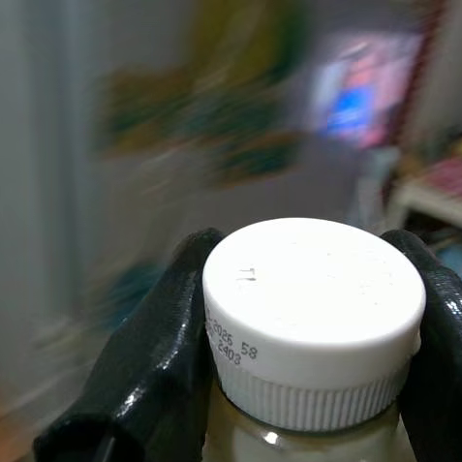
Operator: How wide is the white screw cap, for grasping purposes? Report lengths in inches.
Robot: approx. 1.3 in
